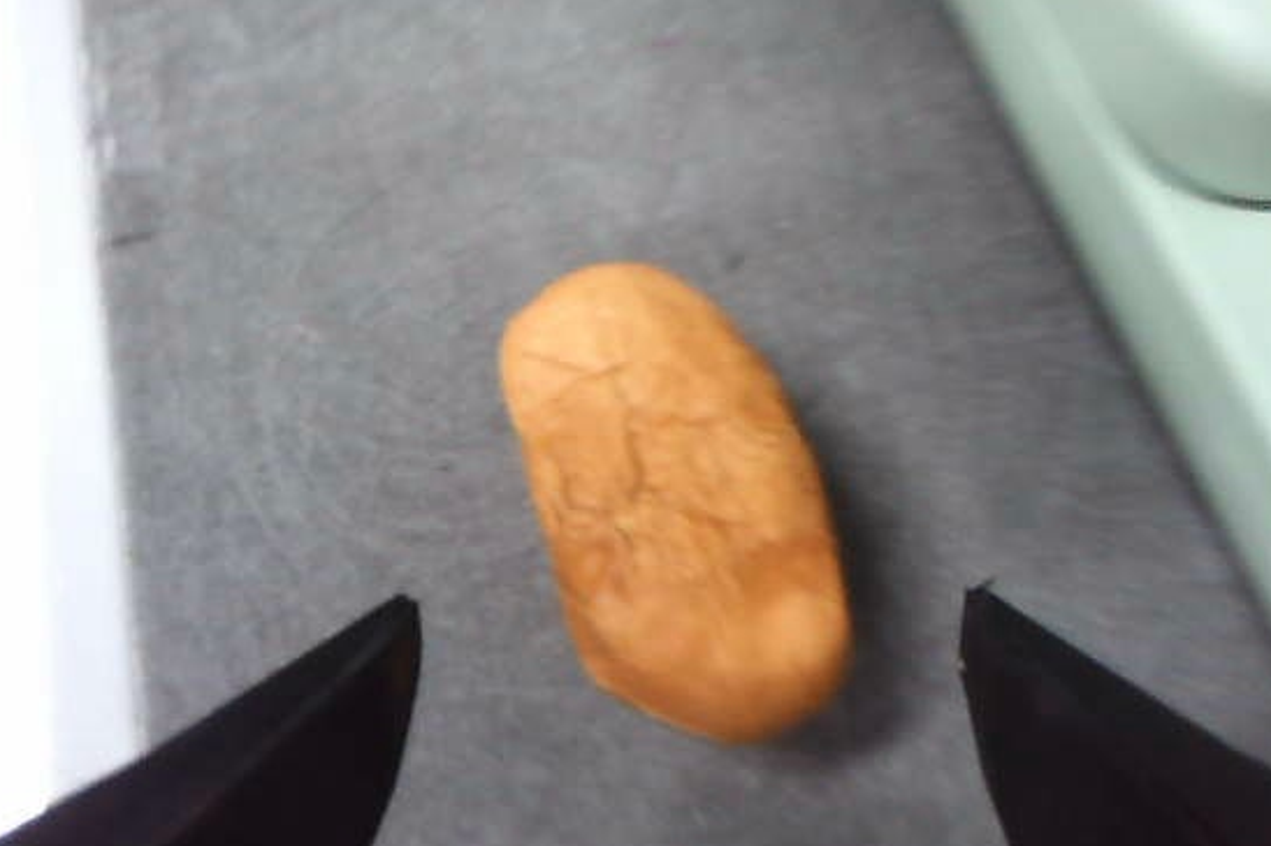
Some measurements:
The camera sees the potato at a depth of 0.176 meters.
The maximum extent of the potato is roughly 0.089 meters.
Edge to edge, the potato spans 0.050 meters.
